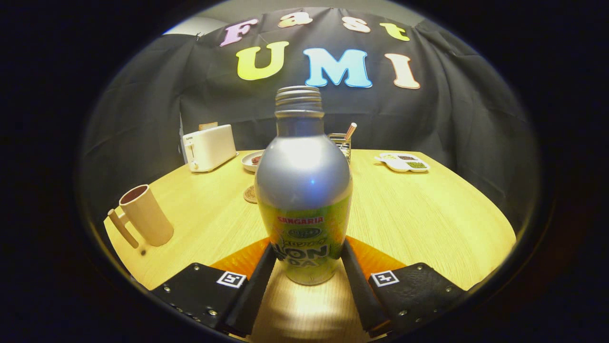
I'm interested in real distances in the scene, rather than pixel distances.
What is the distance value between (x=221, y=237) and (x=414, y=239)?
30.2 centimetres

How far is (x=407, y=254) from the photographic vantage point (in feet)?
0.505

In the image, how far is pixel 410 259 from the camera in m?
0.144

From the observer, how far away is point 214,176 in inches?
17.81

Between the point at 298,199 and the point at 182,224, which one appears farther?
the point at 182,224

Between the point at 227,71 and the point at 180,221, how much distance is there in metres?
0.980

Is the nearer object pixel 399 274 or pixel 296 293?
pixel 399 274

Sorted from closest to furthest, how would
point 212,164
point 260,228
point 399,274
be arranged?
point 399,274, point 260,228, point 212,164

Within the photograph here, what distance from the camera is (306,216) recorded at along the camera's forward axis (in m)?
0.083

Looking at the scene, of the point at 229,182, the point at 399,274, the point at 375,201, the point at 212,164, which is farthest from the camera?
the point at 212,164

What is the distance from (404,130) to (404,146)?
0.100 meters

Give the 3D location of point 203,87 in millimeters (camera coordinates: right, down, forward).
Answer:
(-715, -701, 695)

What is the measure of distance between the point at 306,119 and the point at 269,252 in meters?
0.117

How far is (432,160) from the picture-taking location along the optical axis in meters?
0.484

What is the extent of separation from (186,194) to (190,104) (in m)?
0.927

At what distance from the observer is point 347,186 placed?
90 millimetres

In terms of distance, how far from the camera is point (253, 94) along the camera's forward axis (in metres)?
0.705

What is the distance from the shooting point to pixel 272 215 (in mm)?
88

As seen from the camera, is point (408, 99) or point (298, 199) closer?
point (298, 199)

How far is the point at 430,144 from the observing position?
2.143 ft

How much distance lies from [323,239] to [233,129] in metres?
0.928

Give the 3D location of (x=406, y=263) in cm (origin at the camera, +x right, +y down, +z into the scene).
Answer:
(12.6, 12.6, 14.1)

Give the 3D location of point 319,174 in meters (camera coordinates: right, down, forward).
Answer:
(0.006, -0.002, 0.080)
